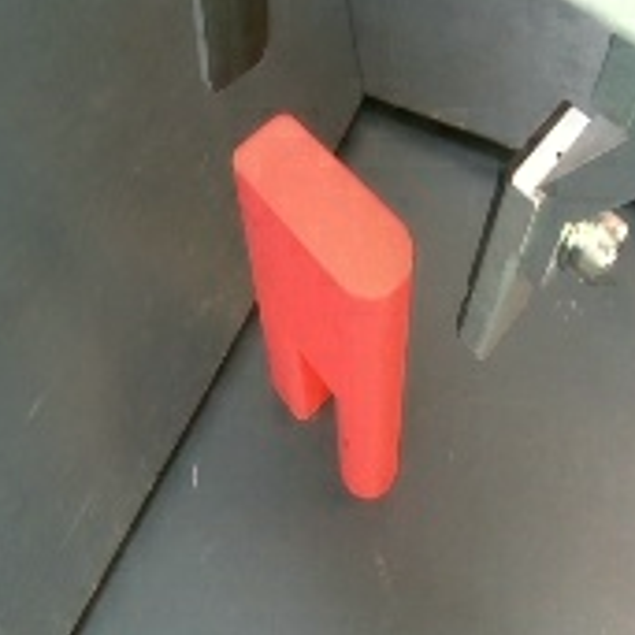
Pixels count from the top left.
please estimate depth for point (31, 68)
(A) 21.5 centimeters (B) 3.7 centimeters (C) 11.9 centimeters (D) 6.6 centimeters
(A)
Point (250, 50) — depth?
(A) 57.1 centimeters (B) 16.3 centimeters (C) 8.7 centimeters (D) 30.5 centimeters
(B)
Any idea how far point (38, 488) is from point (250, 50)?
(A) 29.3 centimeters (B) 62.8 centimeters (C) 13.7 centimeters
(C)
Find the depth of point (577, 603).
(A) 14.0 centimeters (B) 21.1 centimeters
(B)
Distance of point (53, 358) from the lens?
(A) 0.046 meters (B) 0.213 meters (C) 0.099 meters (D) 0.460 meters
(B)
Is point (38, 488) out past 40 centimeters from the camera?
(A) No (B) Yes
(A)
